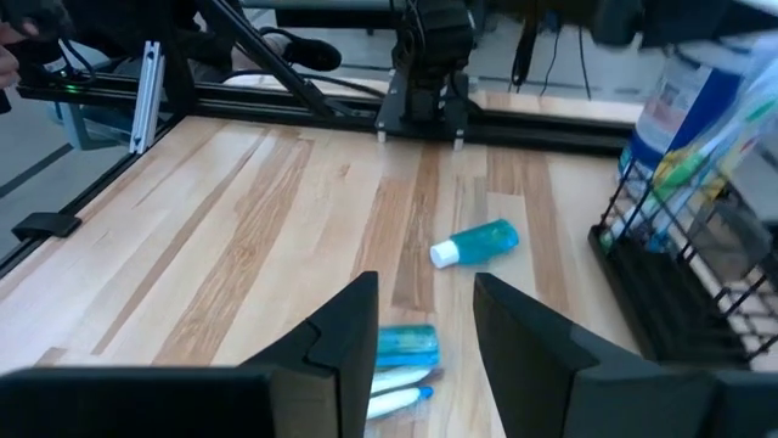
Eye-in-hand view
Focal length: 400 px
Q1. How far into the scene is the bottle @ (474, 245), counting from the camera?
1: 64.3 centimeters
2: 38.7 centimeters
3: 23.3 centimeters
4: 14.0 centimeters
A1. 2: 38.7 centimeters

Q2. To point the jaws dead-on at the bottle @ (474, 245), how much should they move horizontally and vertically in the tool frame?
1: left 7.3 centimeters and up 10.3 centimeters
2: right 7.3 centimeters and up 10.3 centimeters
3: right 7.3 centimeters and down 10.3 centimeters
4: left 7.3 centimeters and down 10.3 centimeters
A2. 3: right 7.3 centimeters and down 10.3 centimeters

